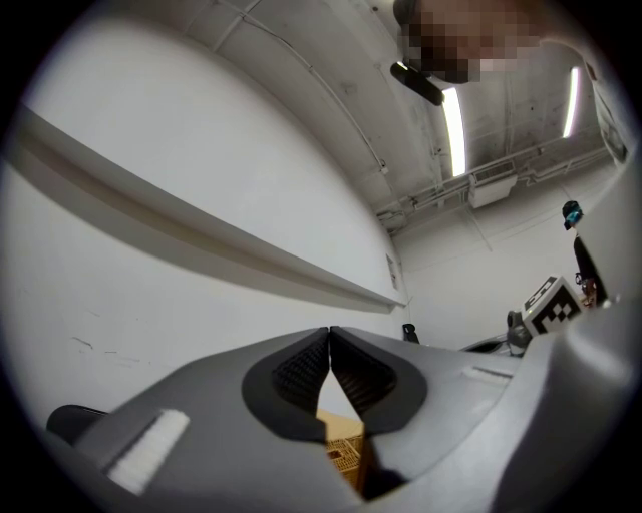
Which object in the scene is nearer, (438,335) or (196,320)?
(196,320)

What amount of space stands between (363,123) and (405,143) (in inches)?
27.01

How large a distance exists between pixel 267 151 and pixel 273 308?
2.875 feet

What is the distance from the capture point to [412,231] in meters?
3.006

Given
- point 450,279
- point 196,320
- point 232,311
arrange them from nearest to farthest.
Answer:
point 196,320 < point 232,311 < point 450,279

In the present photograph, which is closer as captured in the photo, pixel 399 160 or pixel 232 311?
pixel 232 311

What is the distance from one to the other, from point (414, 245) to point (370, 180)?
1729 millimetres

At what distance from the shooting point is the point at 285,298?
767 millimetres

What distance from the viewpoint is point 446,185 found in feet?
7.321

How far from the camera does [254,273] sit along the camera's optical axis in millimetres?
671

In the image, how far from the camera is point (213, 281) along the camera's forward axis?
0.508 meters

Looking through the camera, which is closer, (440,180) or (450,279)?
(440,180)

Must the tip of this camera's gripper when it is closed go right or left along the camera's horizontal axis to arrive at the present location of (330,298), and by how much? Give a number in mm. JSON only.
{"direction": "right", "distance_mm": 42}

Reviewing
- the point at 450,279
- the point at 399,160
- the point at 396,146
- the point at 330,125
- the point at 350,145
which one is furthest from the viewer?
the point at 450,279

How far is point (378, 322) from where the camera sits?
1638 mm

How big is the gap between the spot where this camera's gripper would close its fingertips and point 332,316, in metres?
0.996

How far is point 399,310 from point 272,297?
2263 mm

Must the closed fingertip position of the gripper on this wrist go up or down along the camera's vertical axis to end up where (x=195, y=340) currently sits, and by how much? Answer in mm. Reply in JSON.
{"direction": "down", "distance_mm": 239}

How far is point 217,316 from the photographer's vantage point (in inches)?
18.73

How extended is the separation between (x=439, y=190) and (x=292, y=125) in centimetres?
268.0

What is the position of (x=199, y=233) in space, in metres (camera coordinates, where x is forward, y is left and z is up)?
(0.507, 0.505, 0.085)

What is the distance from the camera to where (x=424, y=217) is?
290.0 centimetres

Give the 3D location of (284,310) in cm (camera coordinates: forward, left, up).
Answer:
(73.5, 20.2, -28.5)

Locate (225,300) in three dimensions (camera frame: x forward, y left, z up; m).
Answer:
(0.523, 0.390, -0.180)

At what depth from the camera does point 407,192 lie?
244.2 centimetres

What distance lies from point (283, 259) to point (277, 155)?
2.174ft

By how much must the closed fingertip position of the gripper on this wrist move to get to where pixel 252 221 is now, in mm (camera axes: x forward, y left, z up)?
(438, 286, 182)
